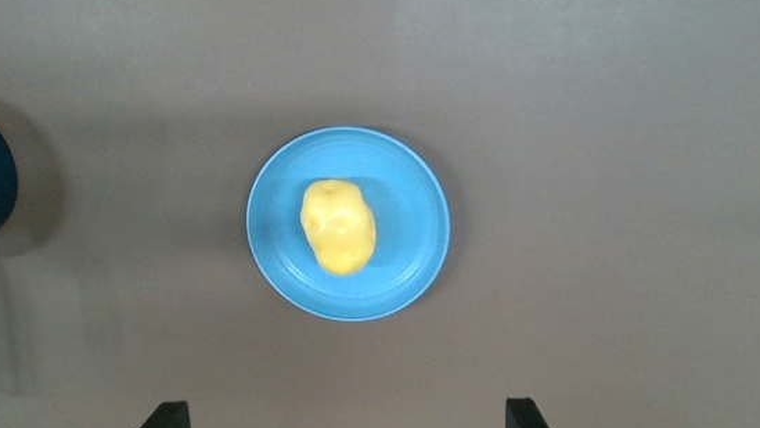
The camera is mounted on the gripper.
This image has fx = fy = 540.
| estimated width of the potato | 0.06 m |
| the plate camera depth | 0.54 m |
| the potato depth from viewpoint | 0.48 m |
